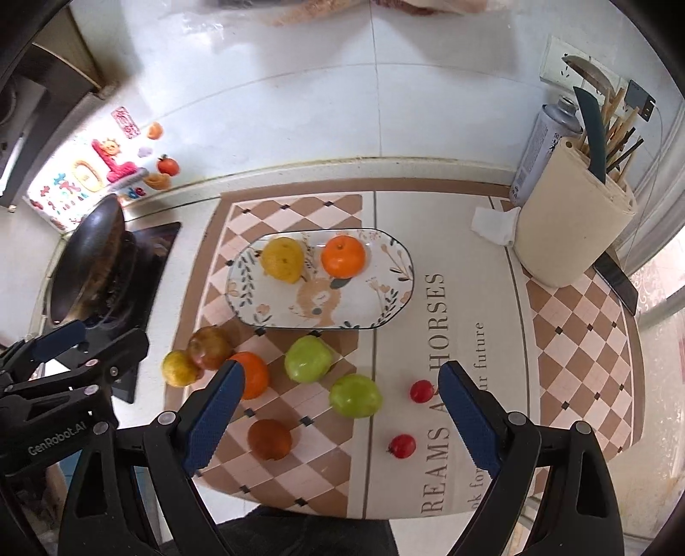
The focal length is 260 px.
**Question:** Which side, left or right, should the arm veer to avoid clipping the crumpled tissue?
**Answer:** left

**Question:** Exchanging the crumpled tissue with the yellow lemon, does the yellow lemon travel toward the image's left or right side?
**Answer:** right

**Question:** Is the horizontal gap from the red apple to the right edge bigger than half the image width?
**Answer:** yes

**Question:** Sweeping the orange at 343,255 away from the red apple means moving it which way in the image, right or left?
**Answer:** right

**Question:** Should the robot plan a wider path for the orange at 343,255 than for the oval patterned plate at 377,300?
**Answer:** no

